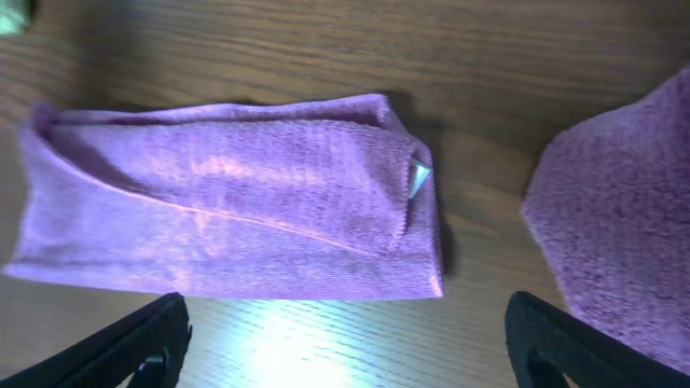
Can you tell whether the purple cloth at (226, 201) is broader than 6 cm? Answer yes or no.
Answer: yes
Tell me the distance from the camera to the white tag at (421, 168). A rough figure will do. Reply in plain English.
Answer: The estimated depth of the white tag at (421, 168) from the camera is 18 cm.
